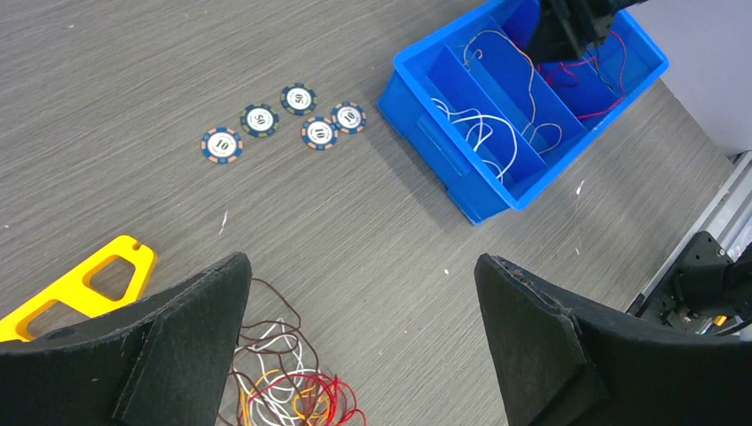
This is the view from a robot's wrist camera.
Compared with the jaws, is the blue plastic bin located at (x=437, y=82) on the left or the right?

Hmm, right.

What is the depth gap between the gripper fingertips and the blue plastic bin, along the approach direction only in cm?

Approx. 35.0 centimeters.

